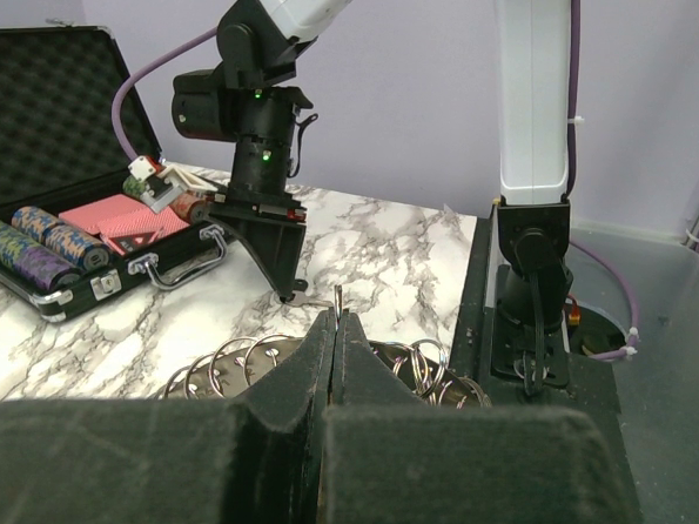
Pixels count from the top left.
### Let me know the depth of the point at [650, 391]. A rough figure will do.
16 inches

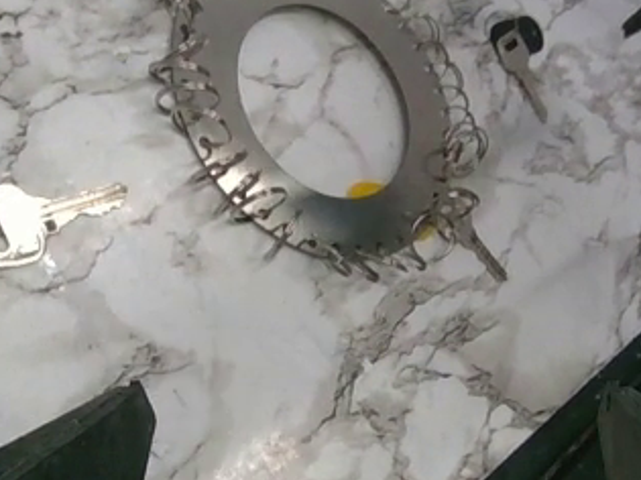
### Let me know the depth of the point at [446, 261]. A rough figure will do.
14 inches

